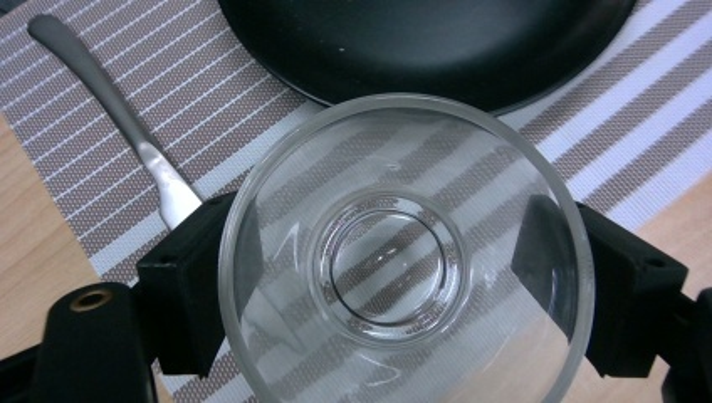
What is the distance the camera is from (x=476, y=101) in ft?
0.557

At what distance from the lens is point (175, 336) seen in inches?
2.76

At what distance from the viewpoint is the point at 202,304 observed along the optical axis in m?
0.073

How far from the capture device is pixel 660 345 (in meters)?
0.069

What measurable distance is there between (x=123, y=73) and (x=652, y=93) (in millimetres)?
274

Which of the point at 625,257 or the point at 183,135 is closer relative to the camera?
the point at 625,257

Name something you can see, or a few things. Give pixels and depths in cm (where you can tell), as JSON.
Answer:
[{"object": "fork", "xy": [126, 118], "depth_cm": 18.5}, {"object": "clear glass", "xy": [407, 259]}, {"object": "black plate", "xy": [420, 42], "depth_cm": 18.4}, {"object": "striped placemat", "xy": [638, 108], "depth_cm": 17.8}]

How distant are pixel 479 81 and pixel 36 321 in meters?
0.247

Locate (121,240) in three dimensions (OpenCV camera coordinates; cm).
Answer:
(-11.8, 2.0, 18.2)

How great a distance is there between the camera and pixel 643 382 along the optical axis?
0.158 meters

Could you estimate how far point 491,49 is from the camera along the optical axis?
0.179 m

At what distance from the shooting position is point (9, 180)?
0.628ft

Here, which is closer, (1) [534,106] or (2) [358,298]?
(2) [358,298]

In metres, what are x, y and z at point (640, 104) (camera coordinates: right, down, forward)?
(0.140, -0.048, 0.178)

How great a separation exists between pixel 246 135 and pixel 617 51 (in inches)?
7.62

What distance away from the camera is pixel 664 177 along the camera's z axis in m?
0.172

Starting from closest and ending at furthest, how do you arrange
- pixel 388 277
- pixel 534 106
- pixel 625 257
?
pixel 625 257, pixel 388 277, pixel 534 106

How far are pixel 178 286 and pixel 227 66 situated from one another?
0.521 feet
